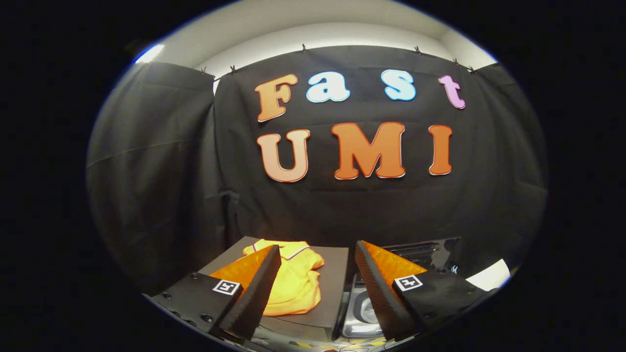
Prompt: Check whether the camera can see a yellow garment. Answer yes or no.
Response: Yes.

